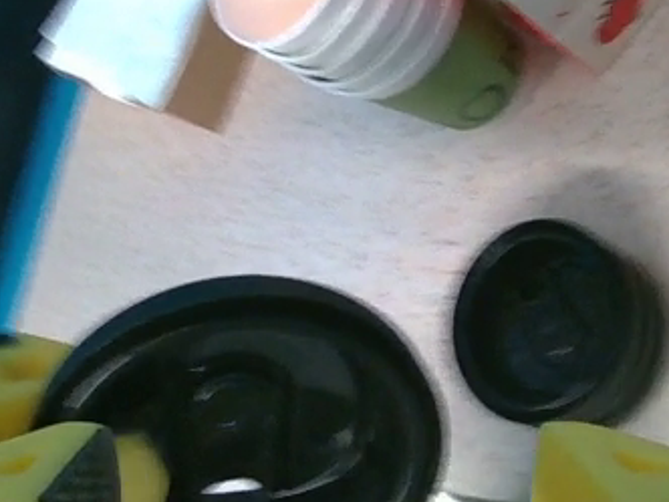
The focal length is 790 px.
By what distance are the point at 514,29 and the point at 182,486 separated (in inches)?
13.25

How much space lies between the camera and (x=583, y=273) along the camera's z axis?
34.9 cm

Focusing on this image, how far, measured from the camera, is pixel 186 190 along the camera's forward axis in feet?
2.029

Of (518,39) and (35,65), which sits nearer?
(518,39)

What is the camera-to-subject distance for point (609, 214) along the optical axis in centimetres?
39.4

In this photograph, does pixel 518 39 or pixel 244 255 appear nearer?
pixel 518 39

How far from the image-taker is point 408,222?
47.2 centimetres

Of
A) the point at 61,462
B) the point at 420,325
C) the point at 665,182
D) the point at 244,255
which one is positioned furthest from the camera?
the point at 244,255

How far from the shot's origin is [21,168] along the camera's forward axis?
0.806 metres

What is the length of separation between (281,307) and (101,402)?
4.0 centimetres

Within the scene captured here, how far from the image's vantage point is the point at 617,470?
7.9 centimetres

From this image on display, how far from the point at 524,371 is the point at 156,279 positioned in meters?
0.344

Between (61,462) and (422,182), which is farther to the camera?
(422,182)

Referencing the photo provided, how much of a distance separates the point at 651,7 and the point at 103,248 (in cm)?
47.4

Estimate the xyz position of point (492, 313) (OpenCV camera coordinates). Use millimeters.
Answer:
(74, 29, 377)

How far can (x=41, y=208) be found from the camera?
0.776 m

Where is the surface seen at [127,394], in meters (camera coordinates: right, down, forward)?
(-0.041, 0.028, 0.158)

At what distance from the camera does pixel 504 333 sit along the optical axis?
37.4 centimetres

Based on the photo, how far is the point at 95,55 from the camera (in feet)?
2.088

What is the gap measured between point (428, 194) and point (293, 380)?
31.1 cm

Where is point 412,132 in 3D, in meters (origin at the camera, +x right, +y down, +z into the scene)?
(0.048, -0.074, 0.484)

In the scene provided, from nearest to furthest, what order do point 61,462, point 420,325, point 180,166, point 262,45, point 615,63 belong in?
1. point 61,462
2. point 262,45
3. point 615,63
4. point 420,325
5. point 180,166

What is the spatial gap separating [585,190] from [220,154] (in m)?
0.293
